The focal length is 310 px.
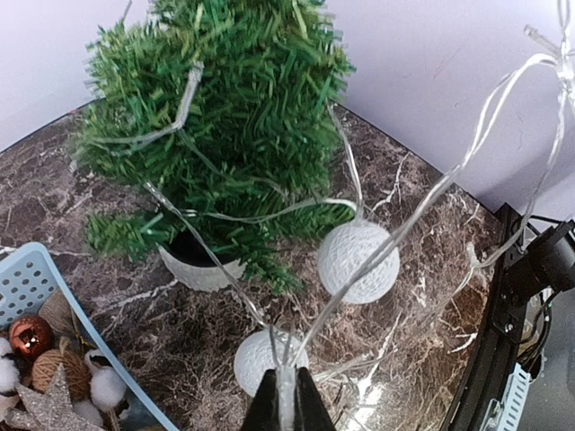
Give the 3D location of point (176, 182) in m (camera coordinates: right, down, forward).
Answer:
(-0.051, -0.017, 0.147)

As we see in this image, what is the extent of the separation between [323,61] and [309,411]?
0.443 feet

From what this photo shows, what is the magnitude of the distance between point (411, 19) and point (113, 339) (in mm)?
665

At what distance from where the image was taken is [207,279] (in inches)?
10.86

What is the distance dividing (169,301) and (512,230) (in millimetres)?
595

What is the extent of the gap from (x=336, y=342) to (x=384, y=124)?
0.496 metres

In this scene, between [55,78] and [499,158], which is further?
[499,158]

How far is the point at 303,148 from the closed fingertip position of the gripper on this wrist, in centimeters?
10.7

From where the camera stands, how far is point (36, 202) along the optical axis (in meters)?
0.317

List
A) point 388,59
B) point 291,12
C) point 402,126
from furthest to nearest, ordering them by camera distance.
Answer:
point 402,126
point 388,59
point 291,12

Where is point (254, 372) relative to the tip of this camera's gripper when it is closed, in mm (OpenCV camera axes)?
(-18, 43, 83)

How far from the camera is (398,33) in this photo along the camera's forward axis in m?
0.489

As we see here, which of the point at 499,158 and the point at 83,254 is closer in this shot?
the point at 83,254

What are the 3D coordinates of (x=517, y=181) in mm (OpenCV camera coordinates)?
(480, -70, 491)

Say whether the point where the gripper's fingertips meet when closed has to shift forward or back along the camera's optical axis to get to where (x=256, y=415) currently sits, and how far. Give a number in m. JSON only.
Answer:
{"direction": "back", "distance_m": 0.028}

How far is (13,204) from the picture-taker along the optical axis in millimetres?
306

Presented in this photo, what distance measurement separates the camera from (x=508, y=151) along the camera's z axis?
475mm

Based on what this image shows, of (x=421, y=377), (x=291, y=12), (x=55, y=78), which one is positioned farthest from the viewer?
(x=55, y=78)

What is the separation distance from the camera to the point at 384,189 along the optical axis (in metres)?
0.461

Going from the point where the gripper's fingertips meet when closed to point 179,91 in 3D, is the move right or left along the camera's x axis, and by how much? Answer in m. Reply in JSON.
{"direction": "left", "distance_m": 0.042}

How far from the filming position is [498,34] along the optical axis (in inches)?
14.53

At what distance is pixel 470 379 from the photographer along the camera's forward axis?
0.958 ft

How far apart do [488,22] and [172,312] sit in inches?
25.01

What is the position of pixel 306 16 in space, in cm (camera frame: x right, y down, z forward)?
(1.2, -8.6, 11.3)

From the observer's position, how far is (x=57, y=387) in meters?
0.162

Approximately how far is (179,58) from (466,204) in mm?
539
